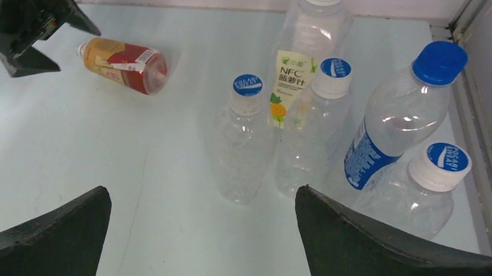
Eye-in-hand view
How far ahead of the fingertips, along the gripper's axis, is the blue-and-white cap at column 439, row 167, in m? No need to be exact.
0.04 m
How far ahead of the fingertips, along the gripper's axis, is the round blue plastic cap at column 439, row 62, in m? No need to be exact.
0.11 m
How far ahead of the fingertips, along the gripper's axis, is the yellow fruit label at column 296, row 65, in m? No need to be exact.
0.22 m
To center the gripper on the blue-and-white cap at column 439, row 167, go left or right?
Right
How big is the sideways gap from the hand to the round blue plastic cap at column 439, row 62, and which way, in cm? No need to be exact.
Right by 17 cm
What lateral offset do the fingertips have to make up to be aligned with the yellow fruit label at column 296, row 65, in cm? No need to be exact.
Right by 11 cm
